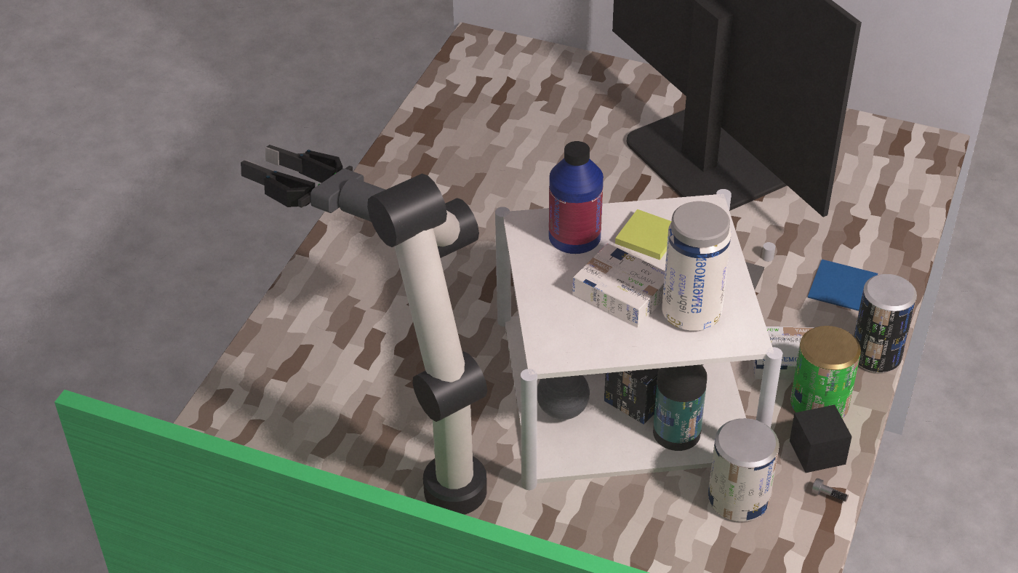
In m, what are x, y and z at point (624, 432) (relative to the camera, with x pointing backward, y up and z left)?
(-1.970, -0.182, -0.144)

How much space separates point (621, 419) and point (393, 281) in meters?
0.399

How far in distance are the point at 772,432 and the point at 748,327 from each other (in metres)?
0.125

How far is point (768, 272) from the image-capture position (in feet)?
7.169

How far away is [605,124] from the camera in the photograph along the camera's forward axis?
7.947 feet

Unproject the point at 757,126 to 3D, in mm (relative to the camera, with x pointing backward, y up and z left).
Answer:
(-2200, 224, -346)

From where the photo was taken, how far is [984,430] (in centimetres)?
288.6

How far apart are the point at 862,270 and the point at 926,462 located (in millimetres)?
779

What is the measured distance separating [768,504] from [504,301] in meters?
0.444

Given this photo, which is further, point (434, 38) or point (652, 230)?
point (434, 38)

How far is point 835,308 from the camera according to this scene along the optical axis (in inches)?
83.98

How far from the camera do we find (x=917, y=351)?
2.729 m

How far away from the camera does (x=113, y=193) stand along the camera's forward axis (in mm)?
3383

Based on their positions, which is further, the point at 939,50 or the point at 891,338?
the point at 939,50

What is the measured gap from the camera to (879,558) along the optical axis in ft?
8.806

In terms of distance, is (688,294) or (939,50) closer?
(688,294)

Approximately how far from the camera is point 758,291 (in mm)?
2158

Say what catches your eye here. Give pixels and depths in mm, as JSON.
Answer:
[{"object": "can", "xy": [825, 369], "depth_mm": 1912}, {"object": "ball", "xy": [563, 396], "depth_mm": 1940}]
